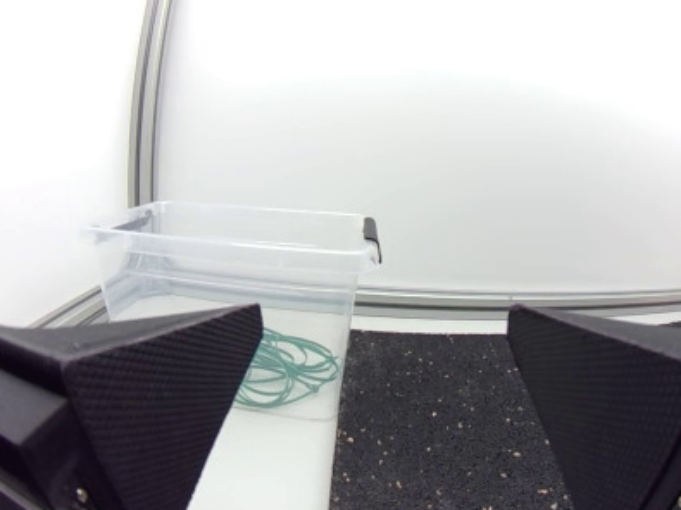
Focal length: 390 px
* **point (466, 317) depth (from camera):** 24 inches
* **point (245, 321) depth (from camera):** 4 inches
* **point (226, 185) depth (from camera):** 25 inches
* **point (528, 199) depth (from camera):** 24 inches
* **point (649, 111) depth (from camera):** 21 inches
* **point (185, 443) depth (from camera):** 3 inches
